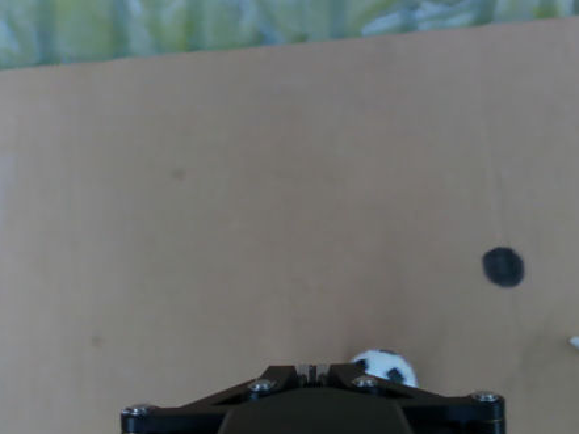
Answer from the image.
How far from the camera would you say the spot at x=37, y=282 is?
~31.3 centimetres.

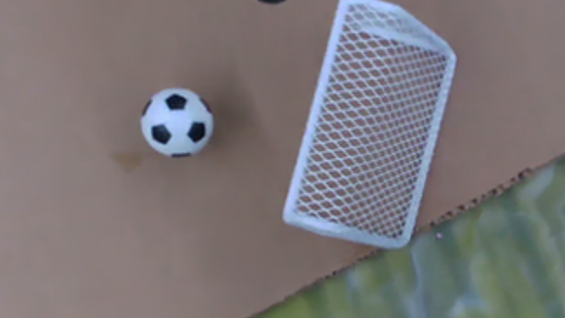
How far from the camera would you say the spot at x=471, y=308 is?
~42.0 centimetres.

